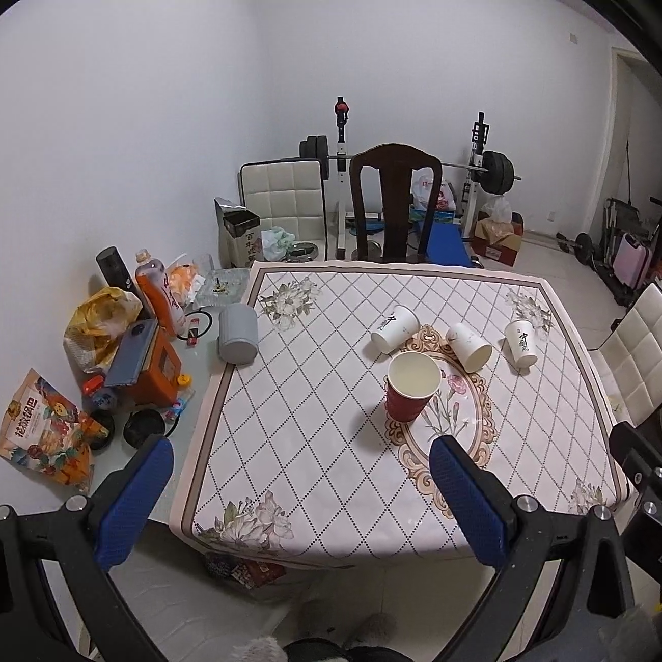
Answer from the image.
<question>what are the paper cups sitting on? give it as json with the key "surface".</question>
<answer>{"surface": "a table covered with a floral, diamond-patterned cloth"}</answer>
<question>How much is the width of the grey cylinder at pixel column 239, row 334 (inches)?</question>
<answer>Around 3.2 in, I'd say.</answer>
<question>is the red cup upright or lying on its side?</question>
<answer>it's standing upright with its open end facing up.</answer>
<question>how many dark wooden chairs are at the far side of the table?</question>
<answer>there's one dark wooden chair there.</answer>
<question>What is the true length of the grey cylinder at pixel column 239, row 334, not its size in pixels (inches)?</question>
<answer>5.2 in or so.</answer>
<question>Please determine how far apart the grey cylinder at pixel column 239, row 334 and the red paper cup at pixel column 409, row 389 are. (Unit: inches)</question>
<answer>Somewhere around 13.2 in.</answer>
